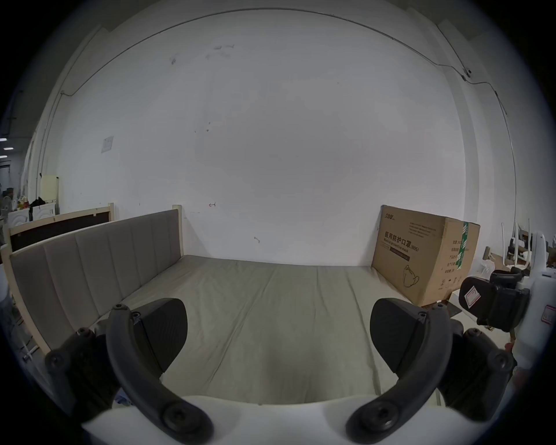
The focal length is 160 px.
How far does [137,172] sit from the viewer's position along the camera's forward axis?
40.12 inches

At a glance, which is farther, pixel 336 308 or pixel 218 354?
pixel 336 308

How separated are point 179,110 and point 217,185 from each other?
739 mm

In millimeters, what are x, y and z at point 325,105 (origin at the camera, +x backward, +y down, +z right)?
(-972, -856, 346)

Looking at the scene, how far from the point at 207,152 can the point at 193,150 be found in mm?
114

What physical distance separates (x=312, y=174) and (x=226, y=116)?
75.1cm

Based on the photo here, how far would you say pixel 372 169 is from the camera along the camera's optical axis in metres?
1.057

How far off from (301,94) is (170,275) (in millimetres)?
1494

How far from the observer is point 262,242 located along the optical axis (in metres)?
1.146

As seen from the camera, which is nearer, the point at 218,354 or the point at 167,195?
the point at 218,354

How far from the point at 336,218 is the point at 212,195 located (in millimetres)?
892

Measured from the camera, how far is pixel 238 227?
44.39 inches

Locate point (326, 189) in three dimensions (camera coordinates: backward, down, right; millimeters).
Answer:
(-1088, -230, 330)

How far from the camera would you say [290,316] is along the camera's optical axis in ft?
2.002

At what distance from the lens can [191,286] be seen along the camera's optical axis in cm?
73.8

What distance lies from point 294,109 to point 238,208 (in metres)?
0.807

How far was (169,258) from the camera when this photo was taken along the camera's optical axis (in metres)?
0.929

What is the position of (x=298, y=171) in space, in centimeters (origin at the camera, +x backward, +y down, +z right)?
(-106.5, -35.1, 13.8)

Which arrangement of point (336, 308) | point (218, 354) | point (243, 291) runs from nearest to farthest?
point (218, 354) < point (336, 308) < point (243, 291)

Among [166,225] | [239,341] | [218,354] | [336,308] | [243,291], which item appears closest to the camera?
[218,354]

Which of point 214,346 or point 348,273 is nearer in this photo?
point 214,346

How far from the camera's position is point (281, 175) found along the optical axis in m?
1.070

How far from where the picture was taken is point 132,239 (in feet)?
1.951
